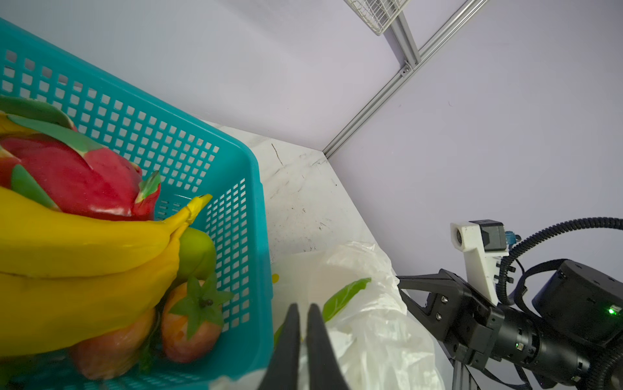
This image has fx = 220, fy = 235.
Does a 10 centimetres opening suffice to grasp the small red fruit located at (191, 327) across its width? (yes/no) yes
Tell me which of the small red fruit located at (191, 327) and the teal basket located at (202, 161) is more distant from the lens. The more distant is the teal basket.
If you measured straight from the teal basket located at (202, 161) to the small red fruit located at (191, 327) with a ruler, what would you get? About 19.5 centimetres apart.
